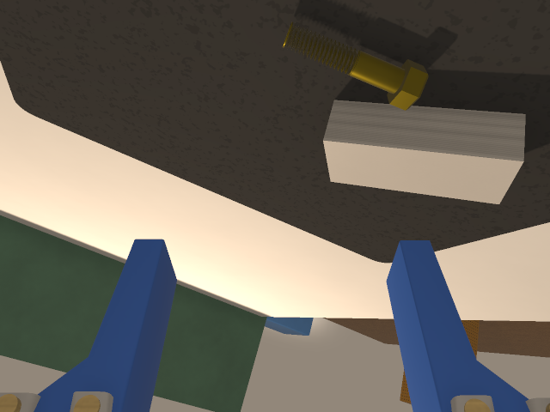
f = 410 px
Which of point (103, 206) or the block is nearest the gripper's fingertips?
Answer: block
hmm, the bolt... left of my hand or right?
Answer: right
Current distance from fingertips to point (174, 200) (cm)? Digits only.
Answer: 27.3
